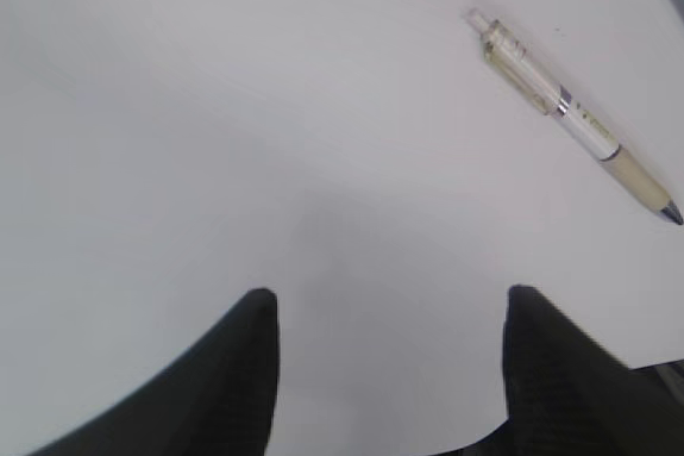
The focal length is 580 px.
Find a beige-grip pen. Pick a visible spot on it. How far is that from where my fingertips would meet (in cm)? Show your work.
Where the fingertips would meet: pixel (392, 329), depth ≈ 12.0 cm
Beige-grip pen: pixel (506, 52), depth ≈ 26.5 cm
Forward = object depth − fingertip depth = 26.5 − 12.0 = 14.5 cm
Right of the fingertips ≈ 5.4 cm
Down from the fingertips ≈ -8.7 cm
Straight-line distance = √(forward² + right² + down²) = √(14.5² + 5.4² + (-8.7)²) = 17.8 cm
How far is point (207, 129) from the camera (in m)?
0.256
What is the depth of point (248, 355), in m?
0.096
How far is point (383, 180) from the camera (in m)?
0.273
